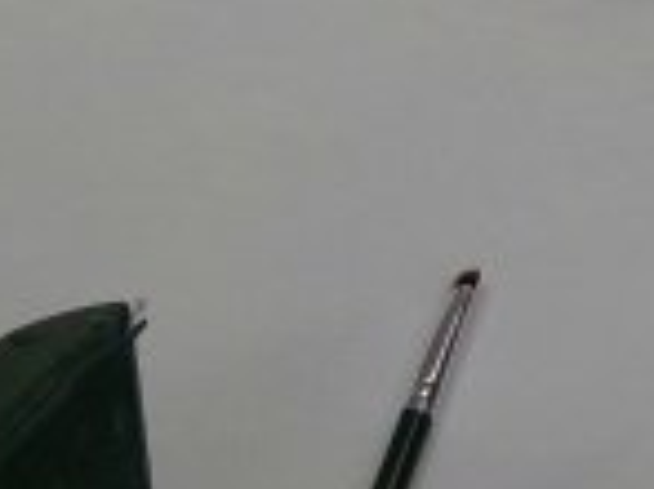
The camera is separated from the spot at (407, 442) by 0.213 meters.
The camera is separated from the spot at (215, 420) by 0.227 meters.
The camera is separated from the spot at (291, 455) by 0.218 meters.
